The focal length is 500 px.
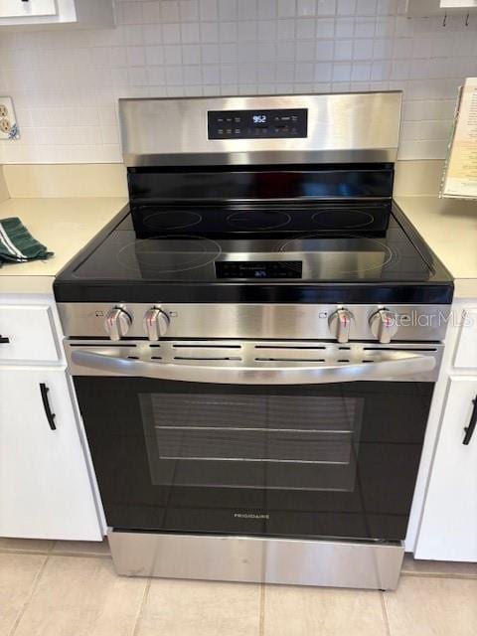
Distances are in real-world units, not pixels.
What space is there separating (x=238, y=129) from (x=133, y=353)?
725mm

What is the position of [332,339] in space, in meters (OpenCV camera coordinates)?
(0.19, 0.04, 1.03)

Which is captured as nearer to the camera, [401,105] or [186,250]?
[186,250]

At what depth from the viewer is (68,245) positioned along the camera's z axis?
1.21 meters

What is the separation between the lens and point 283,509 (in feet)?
4.09

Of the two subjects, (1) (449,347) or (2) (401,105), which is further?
(2) (401,105)

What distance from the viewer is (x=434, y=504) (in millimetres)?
1256

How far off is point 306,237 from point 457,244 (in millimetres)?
347

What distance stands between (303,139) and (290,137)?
0.04 metres

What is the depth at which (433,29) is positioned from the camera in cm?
136

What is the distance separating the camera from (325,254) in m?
1.13

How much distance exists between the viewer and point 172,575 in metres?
1.41

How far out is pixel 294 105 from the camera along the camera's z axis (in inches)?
53.8

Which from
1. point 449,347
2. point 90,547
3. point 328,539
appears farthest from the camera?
point 90,547

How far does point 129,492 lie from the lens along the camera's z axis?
1.26 meters

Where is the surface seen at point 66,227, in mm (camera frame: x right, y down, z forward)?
(-467, -246, 1352)

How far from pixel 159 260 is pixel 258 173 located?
19.2 inches

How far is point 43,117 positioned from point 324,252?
102cm

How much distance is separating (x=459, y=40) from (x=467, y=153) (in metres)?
0.37

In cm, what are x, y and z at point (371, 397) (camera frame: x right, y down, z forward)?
(29, 17, 107)

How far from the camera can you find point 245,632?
1285 mm

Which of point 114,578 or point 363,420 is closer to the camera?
point 363,420

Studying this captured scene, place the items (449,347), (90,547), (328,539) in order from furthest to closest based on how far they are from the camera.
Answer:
(90,547), (328,539), (449,347)
